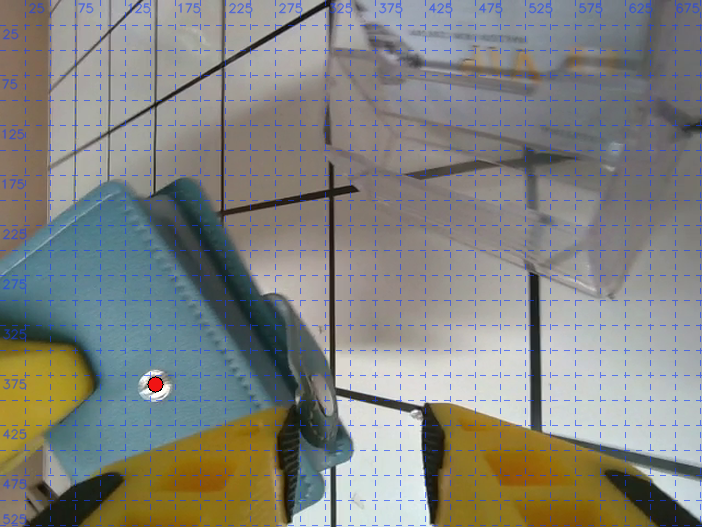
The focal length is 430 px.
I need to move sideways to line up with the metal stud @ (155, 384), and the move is 57 mm to the left.
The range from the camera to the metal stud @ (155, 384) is 121 mm.
